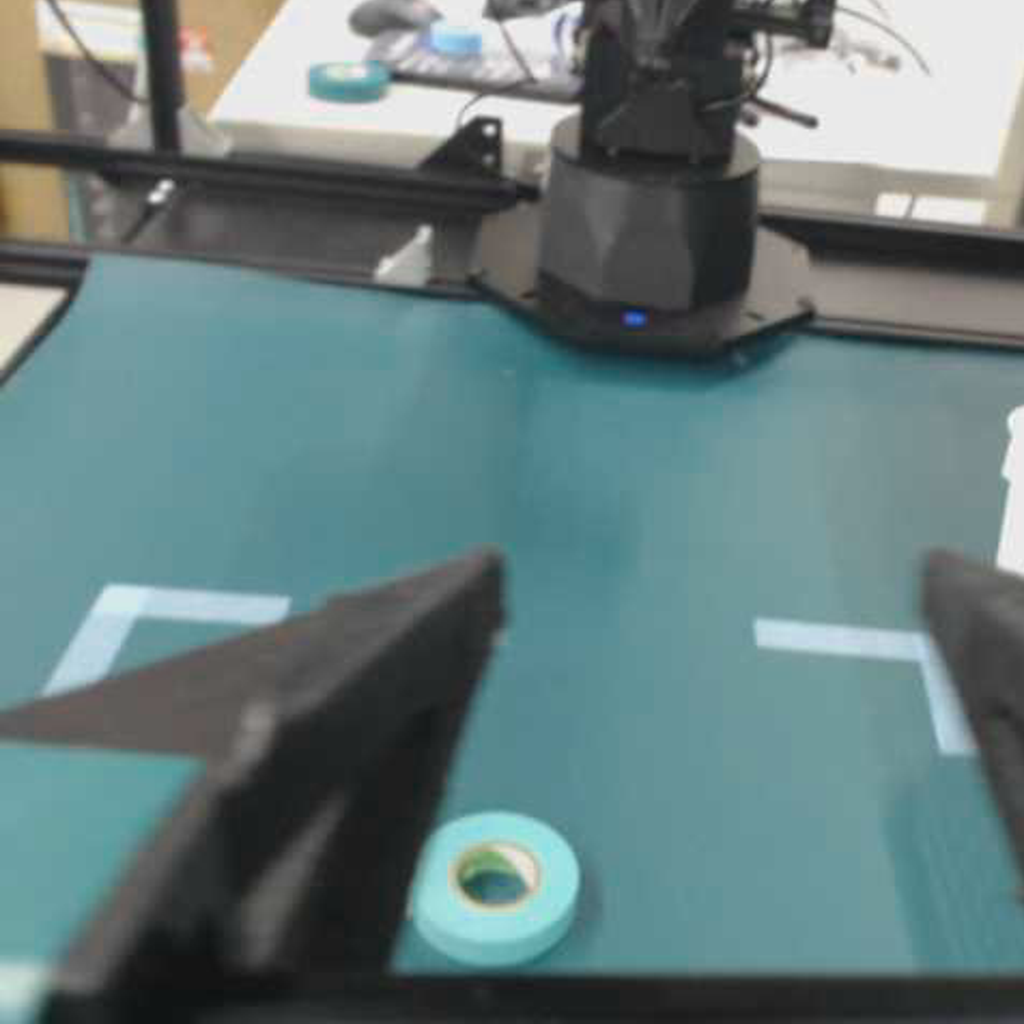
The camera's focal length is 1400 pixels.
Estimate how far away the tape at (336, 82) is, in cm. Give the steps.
Physical span ≈ 7.0 cm
Opposite edges: (308, 81), (388, 81)
Span in pixels = 388 − 308 = 80 px
Distance from the camera = focal length × physical span ÷ span in pixels = 1400 × 7.0 ÷ 80 = 122.5 cm
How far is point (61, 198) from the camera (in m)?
0.973
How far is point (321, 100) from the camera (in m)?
1.239
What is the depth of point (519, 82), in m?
1.300
